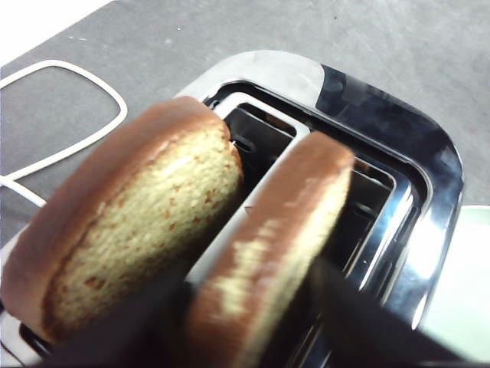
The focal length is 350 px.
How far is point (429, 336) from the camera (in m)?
0.070
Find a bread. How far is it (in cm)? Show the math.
Position in the image: (154, 193)
Opposite edges: (28, 326), (223, 122)
Apparent size = √((223 - 28)² + (326 - 122)²) = 282 px
Real size ≈ 9.8 cm
Depth = focal length × real size / apparent size = 350 × 9.8 / 282 = 12.2 cm
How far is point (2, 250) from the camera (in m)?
0.121
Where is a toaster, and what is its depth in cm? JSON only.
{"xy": [272, 96], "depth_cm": 19.3}
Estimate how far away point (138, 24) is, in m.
0.528
